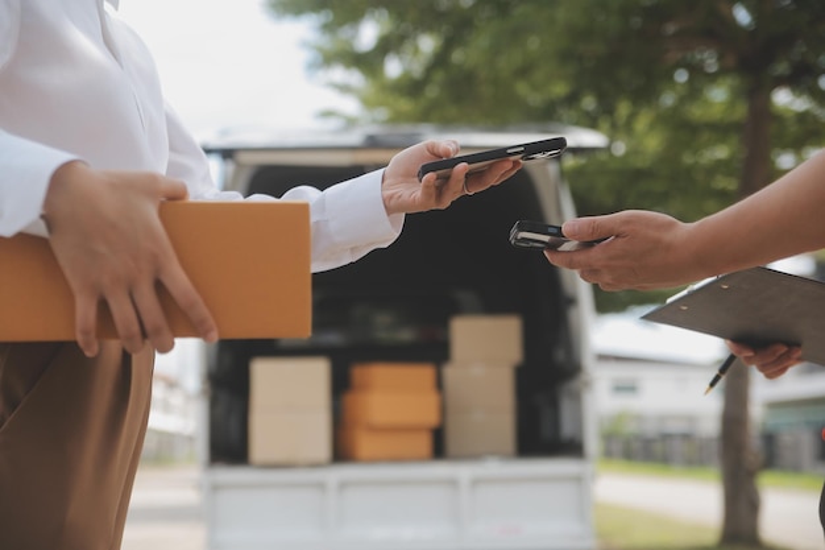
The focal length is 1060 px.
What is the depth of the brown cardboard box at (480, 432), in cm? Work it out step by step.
Edge pixels: (444, 435), (516, 433)
Actual span ≈ 38.2 cm
Apparent span = √((516 - 444)² + (435 - 433)²) = 72 px
Distance from the camera = focal length × actual span / apparent span = 1060 × 38.2 / 72 = 562.4 cm
